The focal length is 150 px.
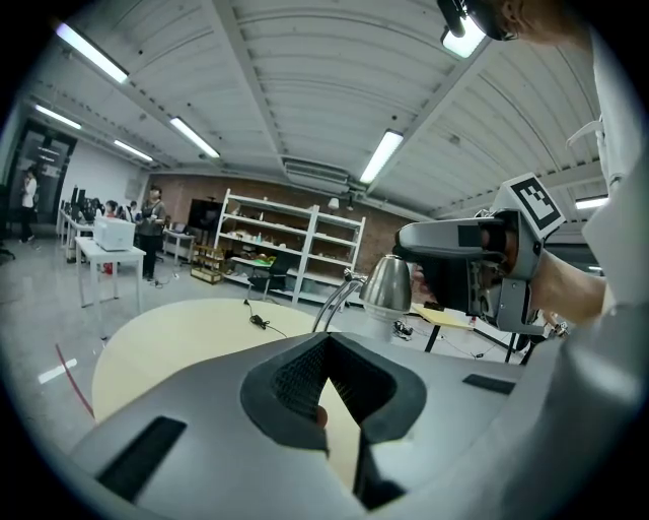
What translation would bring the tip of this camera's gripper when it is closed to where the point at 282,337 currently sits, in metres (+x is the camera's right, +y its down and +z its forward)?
(-0.201, 0.295, 0.505)

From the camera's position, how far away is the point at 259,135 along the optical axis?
6.954 feet

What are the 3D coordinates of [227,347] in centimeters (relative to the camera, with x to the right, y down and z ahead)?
(-35.3, 32.0, 44.7)

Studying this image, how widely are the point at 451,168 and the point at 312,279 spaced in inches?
124.54

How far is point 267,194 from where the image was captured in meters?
3.45

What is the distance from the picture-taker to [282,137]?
7.052ft

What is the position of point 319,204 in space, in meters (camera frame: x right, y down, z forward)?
(-0.157, -1.279, 3.531)

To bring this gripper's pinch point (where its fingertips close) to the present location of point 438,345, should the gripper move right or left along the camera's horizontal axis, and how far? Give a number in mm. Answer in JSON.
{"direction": "right", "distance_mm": 2002}

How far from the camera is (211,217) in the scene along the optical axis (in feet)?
9.96

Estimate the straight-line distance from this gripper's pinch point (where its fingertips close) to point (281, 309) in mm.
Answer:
882

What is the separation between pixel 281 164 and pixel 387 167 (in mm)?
2020

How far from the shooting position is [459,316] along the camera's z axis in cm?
339.7

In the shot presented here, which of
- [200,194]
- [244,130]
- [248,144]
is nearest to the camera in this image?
[244,130]

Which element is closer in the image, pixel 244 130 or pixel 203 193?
pixel 244 130

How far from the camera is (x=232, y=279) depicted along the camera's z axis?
10.541 feet

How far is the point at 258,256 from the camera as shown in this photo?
3.19 metres

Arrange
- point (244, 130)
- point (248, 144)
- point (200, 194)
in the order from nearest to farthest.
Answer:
point (244, 130), point (248, 144), point (200, 194)

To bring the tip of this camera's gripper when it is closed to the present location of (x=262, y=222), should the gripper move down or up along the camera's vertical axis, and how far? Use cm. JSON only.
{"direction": "up", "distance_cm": 76.6}

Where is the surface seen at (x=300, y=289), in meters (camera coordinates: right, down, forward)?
(-0.551, 0.674, 3.202)

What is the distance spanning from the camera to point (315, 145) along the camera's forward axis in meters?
2.27

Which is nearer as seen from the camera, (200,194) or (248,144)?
(248,144)

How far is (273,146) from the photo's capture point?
7.108 feet

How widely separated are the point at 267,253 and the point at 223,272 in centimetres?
105.2

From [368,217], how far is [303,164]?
6.283 ft

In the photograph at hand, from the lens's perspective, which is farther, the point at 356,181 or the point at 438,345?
the point at 356,181

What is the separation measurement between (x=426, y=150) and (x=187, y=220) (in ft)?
18.24

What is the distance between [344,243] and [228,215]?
2474mm
